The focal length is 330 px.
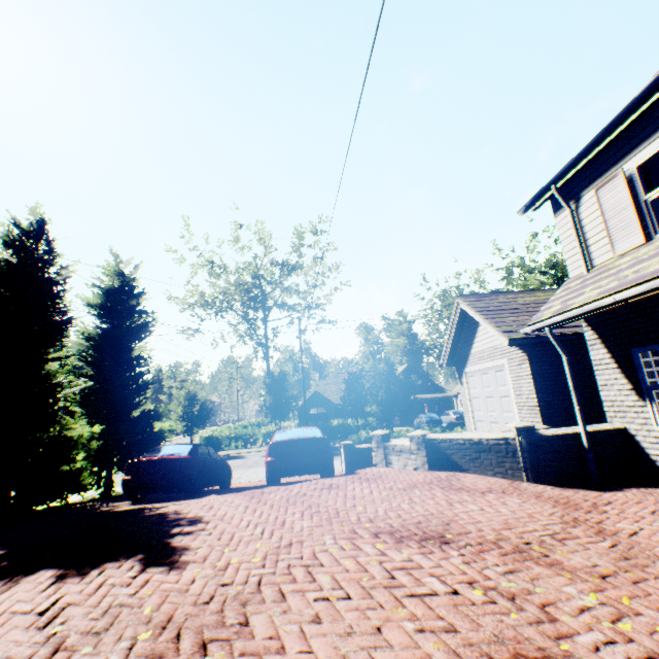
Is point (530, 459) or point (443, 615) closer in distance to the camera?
point (443, 615)

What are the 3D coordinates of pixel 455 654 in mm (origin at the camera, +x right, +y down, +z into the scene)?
(936, 2411, 2445)

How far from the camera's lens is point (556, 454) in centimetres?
688

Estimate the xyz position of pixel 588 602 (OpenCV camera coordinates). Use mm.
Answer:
(2296, 2424, 2922)

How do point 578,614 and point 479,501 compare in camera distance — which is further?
point 479,501

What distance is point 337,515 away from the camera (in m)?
5.40

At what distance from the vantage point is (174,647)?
266 centimetres

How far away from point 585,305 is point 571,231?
2.59 metres

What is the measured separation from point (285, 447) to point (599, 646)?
7.34 meters

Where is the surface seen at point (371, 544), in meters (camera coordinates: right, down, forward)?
(0.54, 2.77, 4.25)

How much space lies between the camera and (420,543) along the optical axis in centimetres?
421

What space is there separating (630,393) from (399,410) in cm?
1446

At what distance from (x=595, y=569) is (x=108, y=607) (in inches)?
199

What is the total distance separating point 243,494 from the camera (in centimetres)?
759

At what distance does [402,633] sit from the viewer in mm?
2676

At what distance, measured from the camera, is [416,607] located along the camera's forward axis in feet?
9.82

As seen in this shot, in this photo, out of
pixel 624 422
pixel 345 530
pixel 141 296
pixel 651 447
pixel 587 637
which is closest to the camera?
pixel 587 637

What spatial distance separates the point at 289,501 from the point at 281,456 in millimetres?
2496

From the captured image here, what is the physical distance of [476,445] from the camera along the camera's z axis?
7.43 meters

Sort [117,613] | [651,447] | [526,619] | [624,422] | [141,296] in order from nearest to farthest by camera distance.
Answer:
[526,619] → [117,613] → [651,447] → [624,422] → [141,296]

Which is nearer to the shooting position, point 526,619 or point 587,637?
point 587,637

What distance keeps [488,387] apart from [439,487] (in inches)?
289

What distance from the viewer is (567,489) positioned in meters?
6.23
